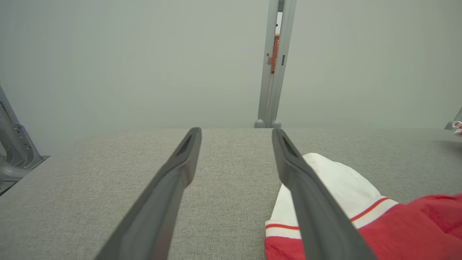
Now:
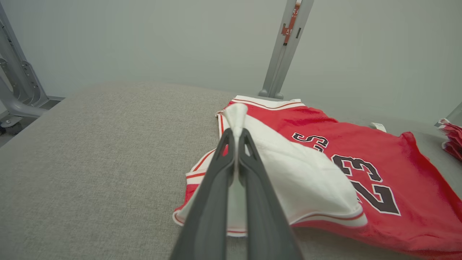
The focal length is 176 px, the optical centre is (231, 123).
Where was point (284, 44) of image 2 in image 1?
[271, 72]
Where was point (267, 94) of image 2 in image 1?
[264, 124]
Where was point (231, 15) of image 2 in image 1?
[214, 53]
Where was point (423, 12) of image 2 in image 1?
[402, 20]
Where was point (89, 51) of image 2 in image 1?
[80, 106]
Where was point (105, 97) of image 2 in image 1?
[84, 155]
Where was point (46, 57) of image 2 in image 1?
[38, 118]
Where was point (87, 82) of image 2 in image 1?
[80, 136]
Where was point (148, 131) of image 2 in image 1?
[125, 190]
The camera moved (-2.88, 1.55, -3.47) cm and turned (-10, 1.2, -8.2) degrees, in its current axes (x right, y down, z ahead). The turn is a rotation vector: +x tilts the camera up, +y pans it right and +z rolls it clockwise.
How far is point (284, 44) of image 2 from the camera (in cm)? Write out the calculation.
In image 1: (271, 72)
Lens distortion: small
Without the rotation = (271, 72) rotated by (10, -1.2, 8.2) degrees = (279, 44)
Disparity in x = 279 - 284 = -5 px, too small to triangulate
Depth by eye ≈ 65.0 cm
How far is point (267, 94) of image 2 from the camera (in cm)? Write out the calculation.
In image 1: (264, 124)
Lens distortion: small
Without the rotation = (264, 124) rotated by (10, -1.2, 8.2) degrees = (262, 98)
Disparity in x = 262 - 267 = -5 px, too small to triangulate
Depth by eye ≈ 77.0 cm
